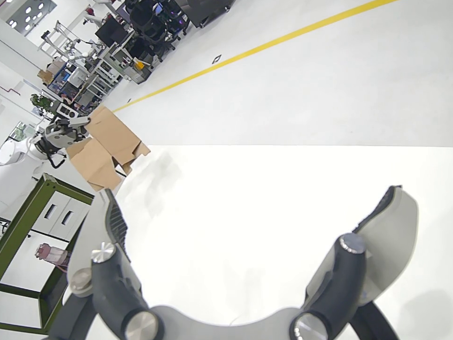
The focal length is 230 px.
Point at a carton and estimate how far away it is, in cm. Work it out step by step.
Location: (112, 142)
Edge pixels: (81, 174), (127, 126)
Apparent size = √((127 - 81)² + (174 - 126)²) = 66 px
True size ≈ 16.2 cm
Distance from the camera = focal length · true size / apparent size = 230 · 16.2 / 66 = 56.5 cm
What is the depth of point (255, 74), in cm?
190.3
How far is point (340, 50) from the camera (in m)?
1.41
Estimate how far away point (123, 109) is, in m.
3.89
